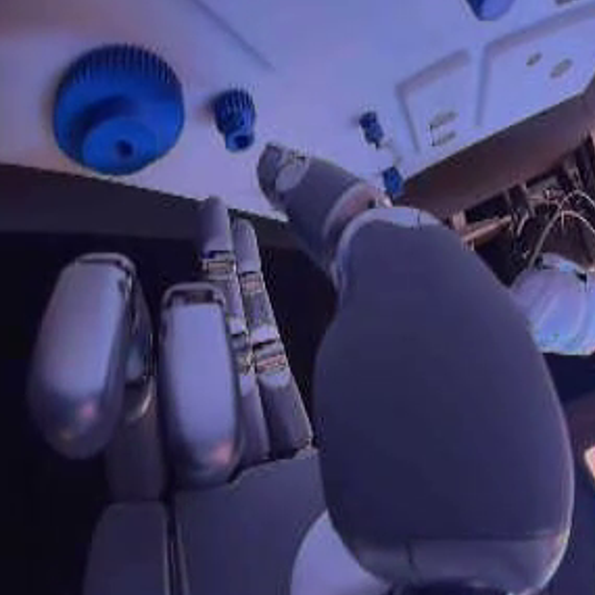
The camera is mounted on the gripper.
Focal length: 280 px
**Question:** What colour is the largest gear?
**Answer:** The largest gear is blue.

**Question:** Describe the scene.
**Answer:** A robotic hand with jointed fingers and a large thumb is held palm up near a pale panel. Several toothed parts of different sizes sit on the panel, and cables and other clutter are visible in the background on the right. The whole scene has a purplish tint.

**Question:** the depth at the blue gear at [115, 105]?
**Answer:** I'd estimate 89 millimetres.

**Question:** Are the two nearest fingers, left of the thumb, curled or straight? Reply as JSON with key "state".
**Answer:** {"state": "curled"}

